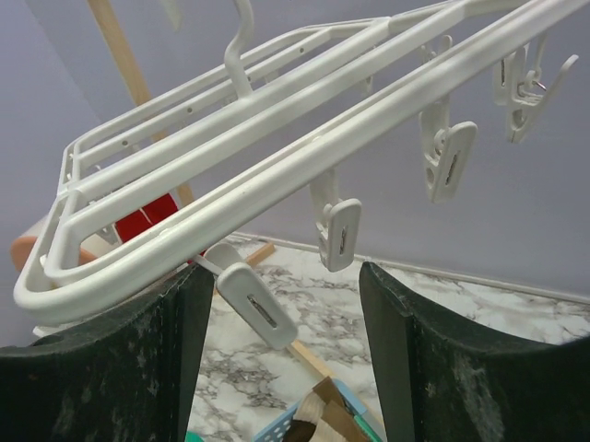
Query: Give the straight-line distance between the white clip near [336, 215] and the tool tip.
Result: 1.2 inches
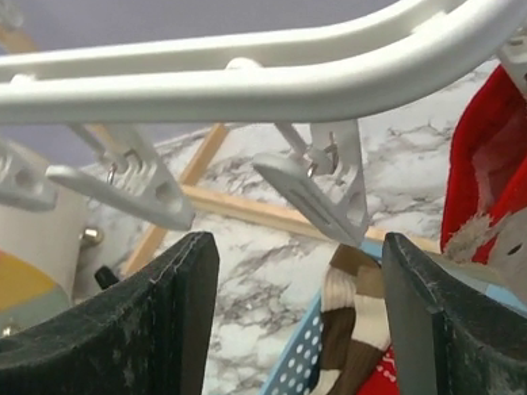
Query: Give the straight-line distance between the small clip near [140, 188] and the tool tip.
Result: 2.2 inches
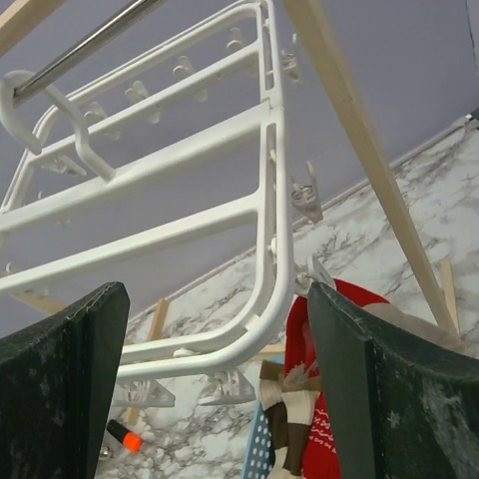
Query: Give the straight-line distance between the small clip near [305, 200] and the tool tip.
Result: 5.6 inches
